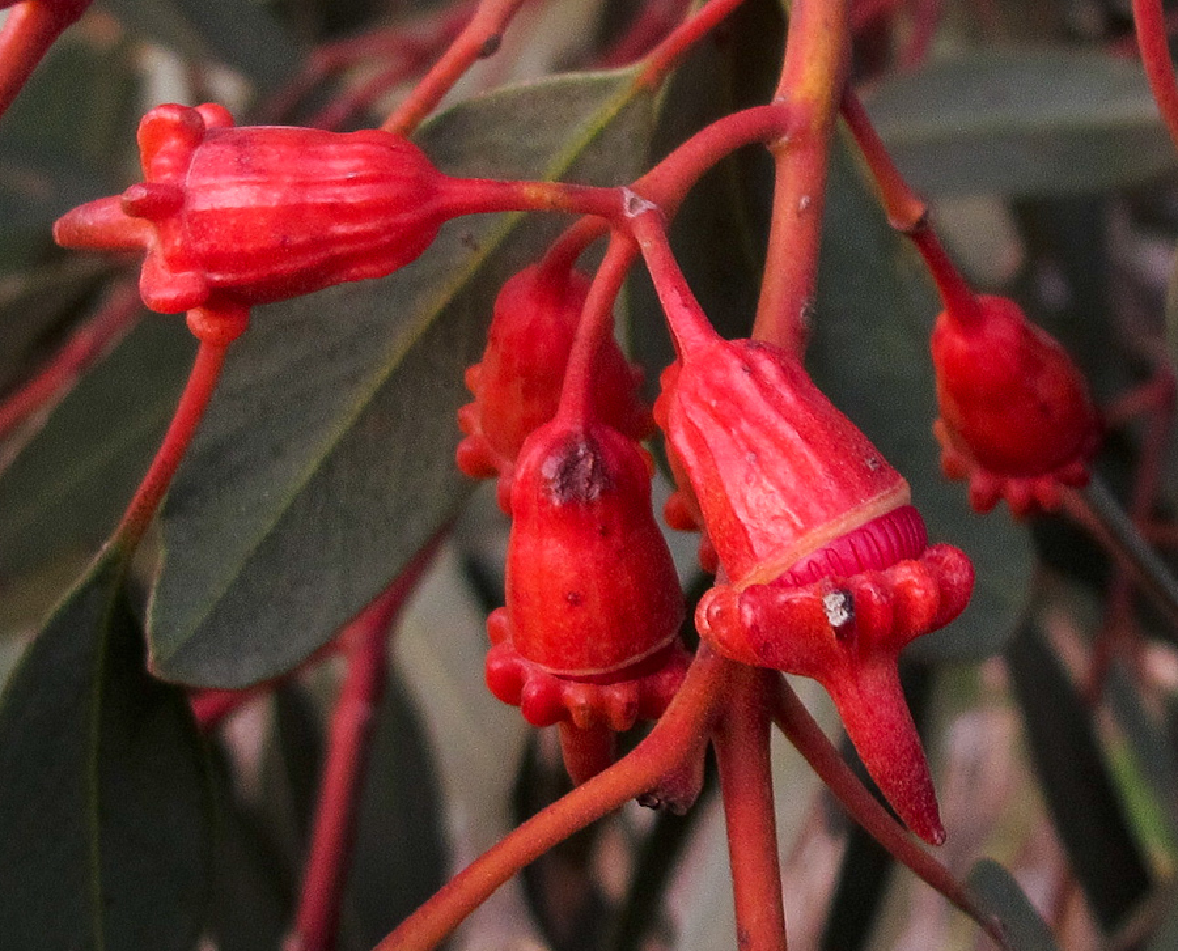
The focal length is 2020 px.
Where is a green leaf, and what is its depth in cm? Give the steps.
Position in the image: (357, 407)
Endpoints: (174, 674), (588, 77)
Apparent span = √((588 - 174)² + (674 - 77)²) = 727 px
Physical span ≈ 6.9 cm
Distance = focal length · physical span / apparent span = 2020 · 6.9 / 727 = 19.2 cm
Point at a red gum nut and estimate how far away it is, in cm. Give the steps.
Position in the image: (262, 207)
Endpoints: (58, 223), (439, 199)
Apparent span = √((439 - 58)² + (223 - 199)²) = 382 px
Physical span ≈ 2.9 cm
Distance = focal length · physical span / apparent span = 2020 · 2.9 / 382 = 15.3 cm
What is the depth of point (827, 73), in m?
0.165
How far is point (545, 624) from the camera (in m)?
0.153
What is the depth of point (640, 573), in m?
0.154
